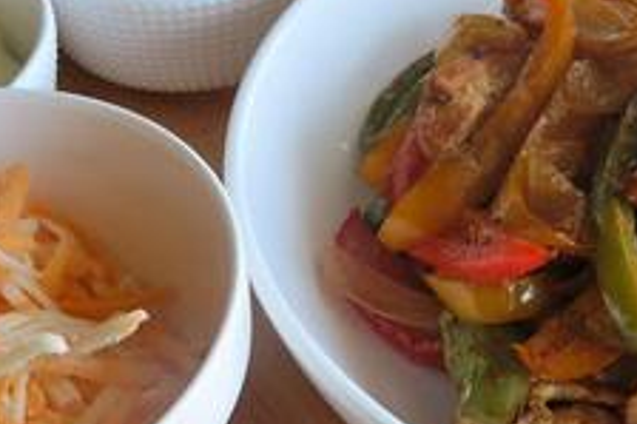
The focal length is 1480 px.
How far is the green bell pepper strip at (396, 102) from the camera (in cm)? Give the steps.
Endpoints: (359, 138), (433, 64)
True span ≈ 2.9 cm
Apparent span = √((433 - 359)² + (138 - 64)²) = 105 px
Distance = focal length × true span / apparent span = 1480 × 2.9 / 105 = 40.9 cm
